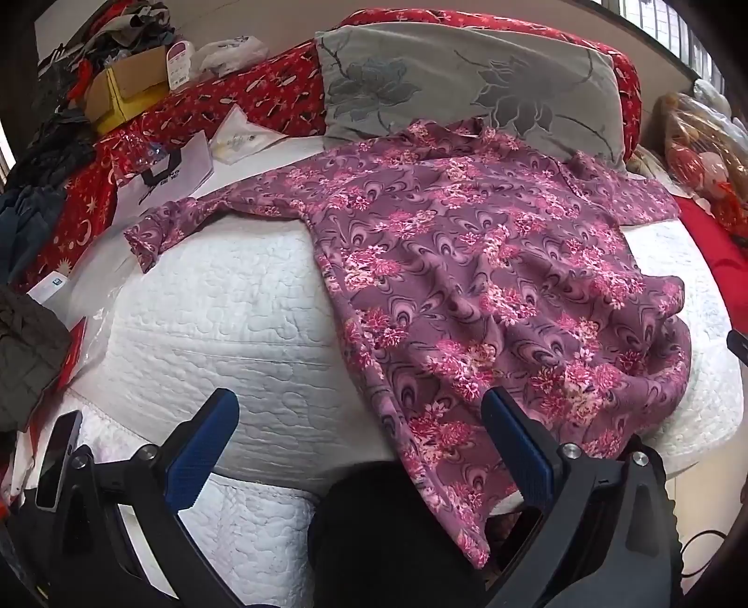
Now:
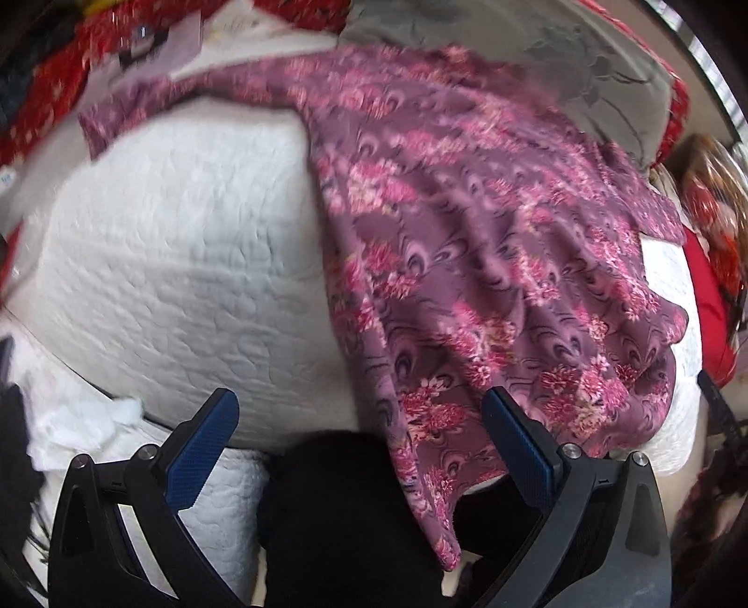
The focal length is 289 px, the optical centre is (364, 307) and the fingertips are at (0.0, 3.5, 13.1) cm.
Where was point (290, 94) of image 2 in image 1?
[292, 206]
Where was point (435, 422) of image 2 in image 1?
[446, 440]
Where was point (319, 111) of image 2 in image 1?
[316, 216]
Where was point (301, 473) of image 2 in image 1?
[341, 496]
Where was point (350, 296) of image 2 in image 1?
[352, 347]
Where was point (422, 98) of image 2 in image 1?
[395, 183]
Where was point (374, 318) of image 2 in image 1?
[371, 359]
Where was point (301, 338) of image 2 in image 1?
[328, 388]
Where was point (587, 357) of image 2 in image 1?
[570, 354]
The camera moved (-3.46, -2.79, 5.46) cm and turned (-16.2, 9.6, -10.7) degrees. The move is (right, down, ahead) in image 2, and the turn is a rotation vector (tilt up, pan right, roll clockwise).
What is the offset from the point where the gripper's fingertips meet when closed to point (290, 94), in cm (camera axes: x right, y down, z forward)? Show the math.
Same point in image 1: (292, 206)
Lens distortion: too large to triangulate
Depth ≈ 21.1 cm
Right of the camera ≈ -7.0 cm
Down from the camera ≈ -20.1 cm
Offset = (right, down, depth) − fingertips = (-7.0, -20.1, 21.1) − (0.0, 3.5, 13.1) = (-7.0, -23.6, 8.0) cm
Between the fingers? no
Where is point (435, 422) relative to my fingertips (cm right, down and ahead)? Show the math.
Same point in image 1: (446, 440)
Lens distortion: too large to triangulate
Depth ≈ 18.3 cm
Right of the camera ≈ 4.8 cm
Down from the camera ≈ 7.9 cm
Offset = (right, down, depth) − fingertips = (4.8, 7.9, 18.3) − (0.0, 3.5, 13.1) = (4.8, 4.4, 5.2) cm
Between the fingers? no
